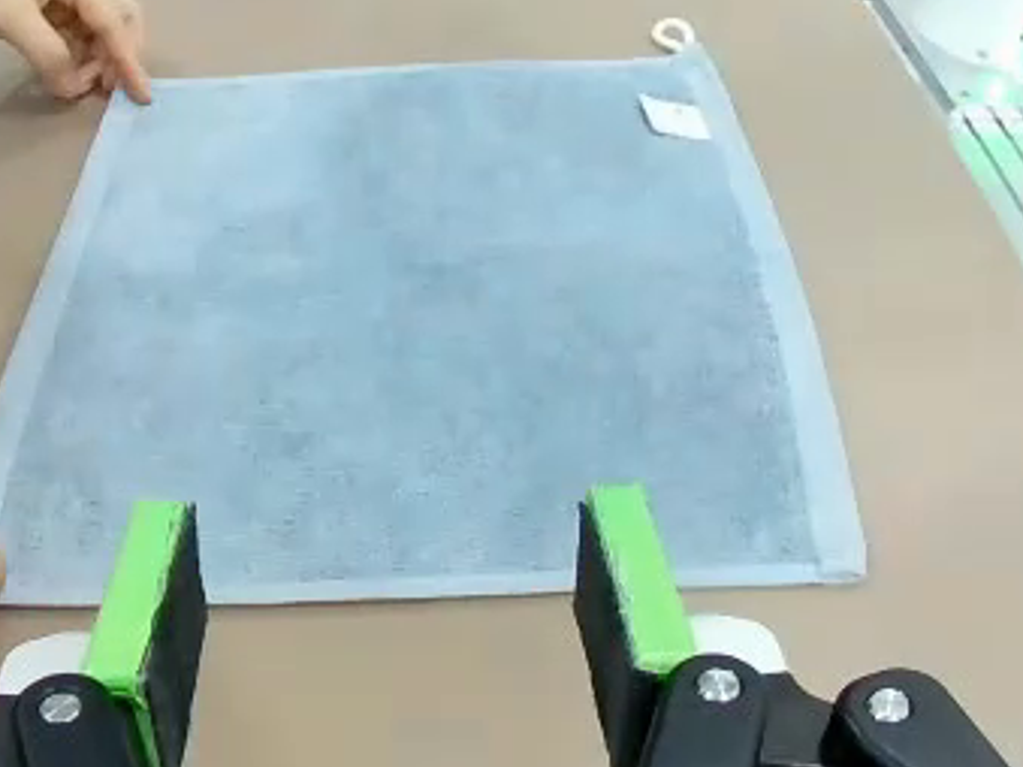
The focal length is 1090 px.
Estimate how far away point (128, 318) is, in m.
0.481
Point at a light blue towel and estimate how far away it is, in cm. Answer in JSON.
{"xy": [369, 312], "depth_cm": 47.4}
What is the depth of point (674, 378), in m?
0.433
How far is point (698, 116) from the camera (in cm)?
56.5
